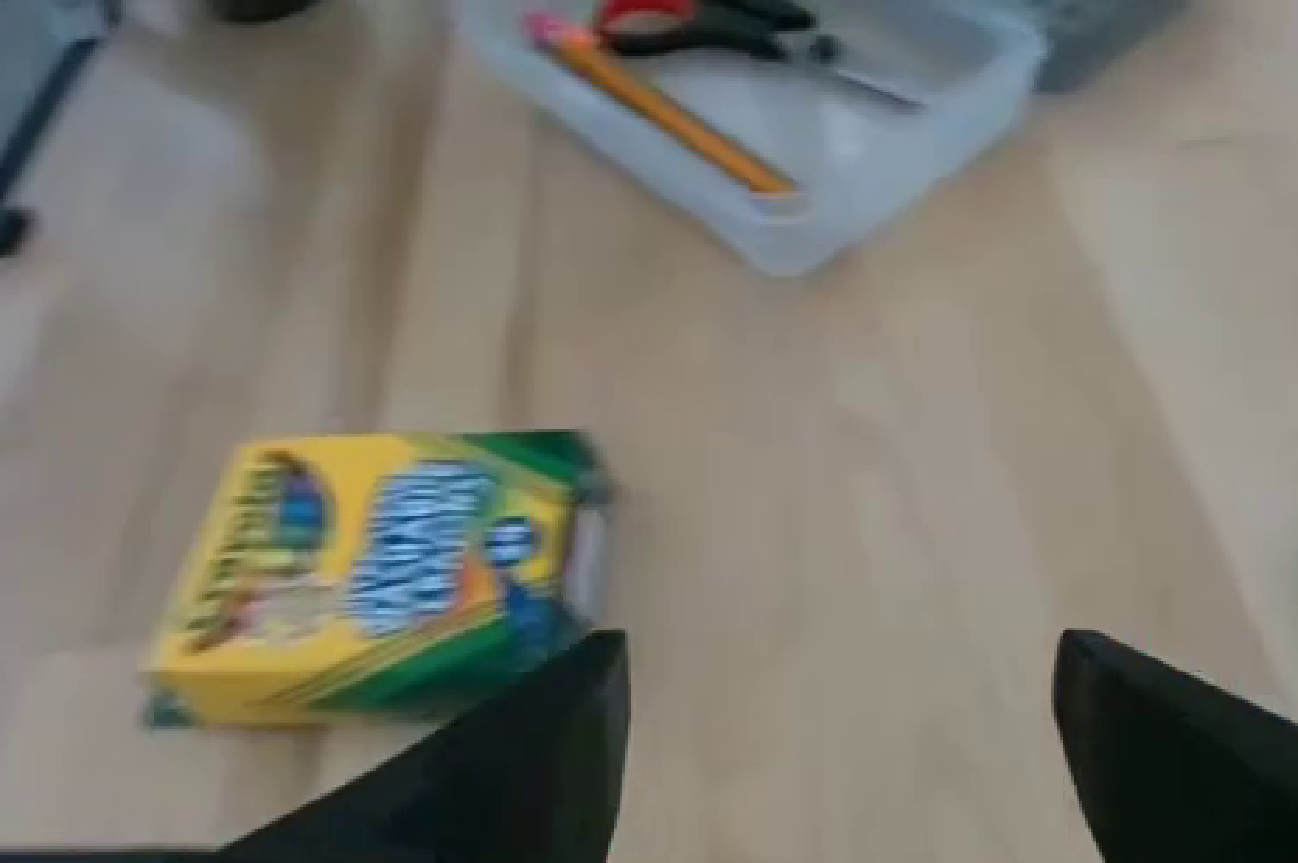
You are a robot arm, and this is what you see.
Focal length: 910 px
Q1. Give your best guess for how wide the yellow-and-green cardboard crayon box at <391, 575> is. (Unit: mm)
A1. Somewhere near 104 mm.

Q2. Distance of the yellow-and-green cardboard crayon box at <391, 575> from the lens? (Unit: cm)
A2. About 22 cm.

